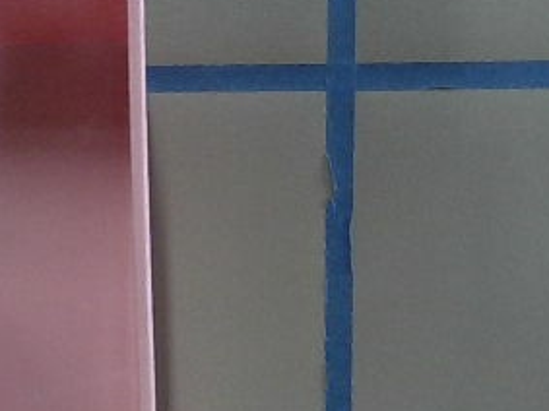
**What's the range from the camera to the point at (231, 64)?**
33.8cm from the camera.

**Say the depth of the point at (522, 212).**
Maybe 34.7cm.

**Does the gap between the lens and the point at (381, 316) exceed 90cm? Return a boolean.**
false

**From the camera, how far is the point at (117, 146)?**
33.5cm from the camera.

